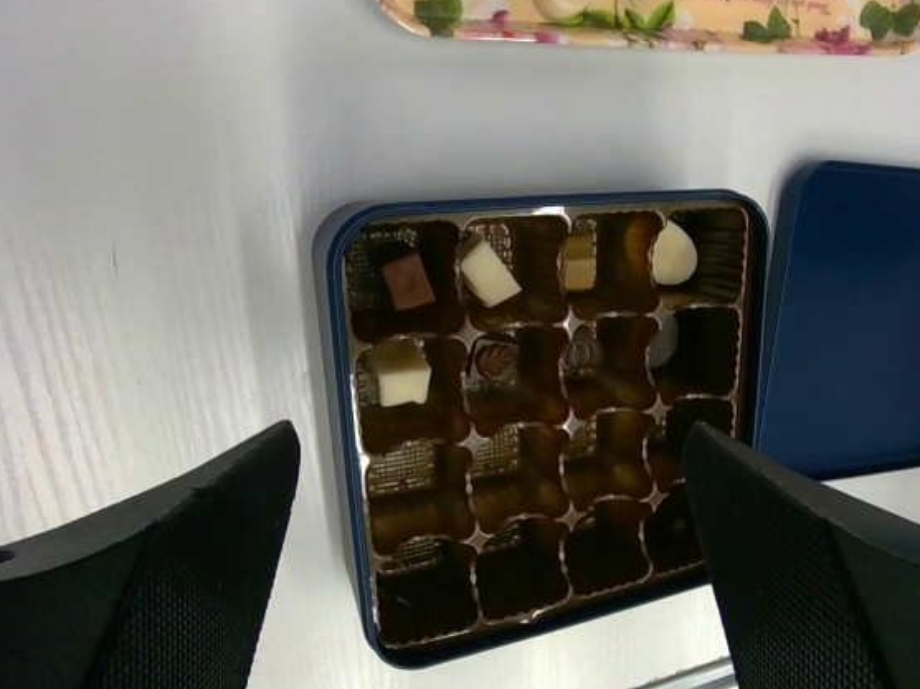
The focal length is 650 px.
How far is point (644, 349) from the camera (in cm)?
28.4
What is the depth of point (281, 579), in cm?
29.0
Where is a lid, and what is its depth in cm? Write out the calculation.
Location: (887, 271)
Edge pixels: (863, 472), (903, 169)
Apparent span = √((903 - 863)² + (472 - 169)²) = 306 px
Physical span ≈ 18.8 cm
Depth = focal length · physical span / apparent span = 650 · 18.8 / 306 = 39.9 cm
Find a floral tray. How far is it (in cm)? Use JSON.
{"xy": [770, 7], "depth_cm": 30.9}
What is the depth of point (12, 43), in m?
0.21
